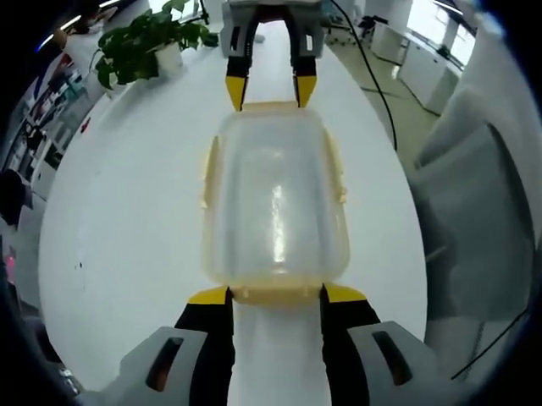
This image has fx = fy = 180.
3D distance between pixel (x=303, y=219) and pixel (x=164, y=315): 21.3 cm
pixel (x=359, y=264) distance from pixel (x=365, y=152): 16.2 cm
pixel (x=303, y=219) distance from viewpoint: 20.0 cm
